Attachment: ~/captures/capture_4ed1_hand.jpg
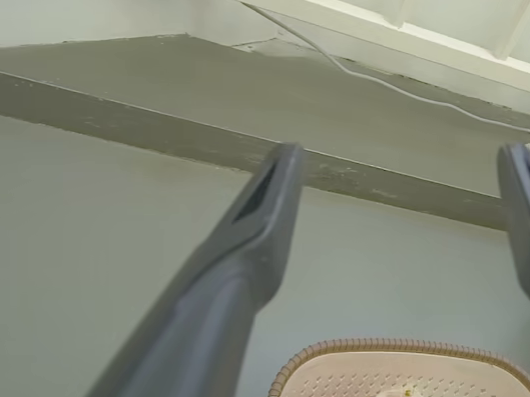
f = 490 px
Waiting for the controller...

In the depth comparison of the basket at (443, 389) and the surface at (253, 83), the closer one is the basket at (443, 389).
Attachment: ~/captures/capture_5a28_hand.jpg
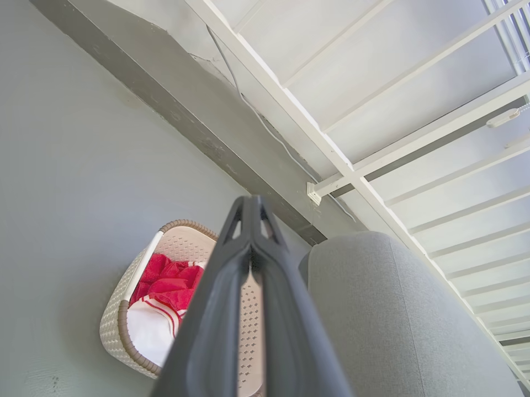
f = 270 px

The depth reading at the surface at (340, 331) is 577 mm.
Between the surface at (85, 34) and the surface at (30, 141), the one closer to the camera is the surface at (30, 141).
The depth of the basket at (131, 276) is 362 mm.
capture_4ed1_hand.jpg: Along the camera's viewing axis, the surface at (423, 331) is 674 mm out.
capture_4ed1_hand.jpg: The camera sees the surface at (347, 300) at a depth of 690 mm.
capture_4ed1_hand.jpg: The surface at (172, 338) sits 72 mm from the camera.
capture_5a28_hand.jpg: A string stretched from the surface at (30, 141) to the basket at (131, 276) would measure 327 mm.
